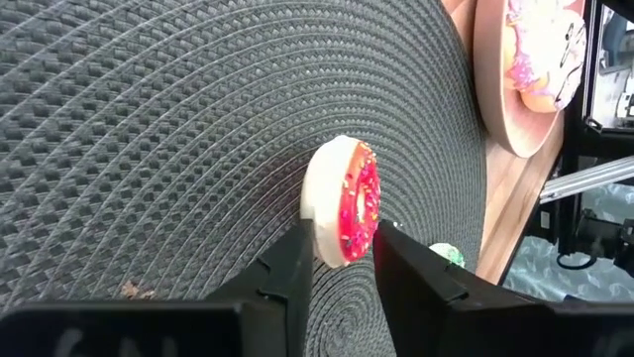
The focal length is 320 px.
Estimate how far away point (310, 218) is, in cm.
10.6
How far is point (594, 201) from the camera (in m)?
0.589
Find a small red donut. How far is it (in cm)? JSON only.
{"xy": [345, 201], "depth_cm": 10.5}
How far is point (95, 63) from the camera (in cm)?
7.7
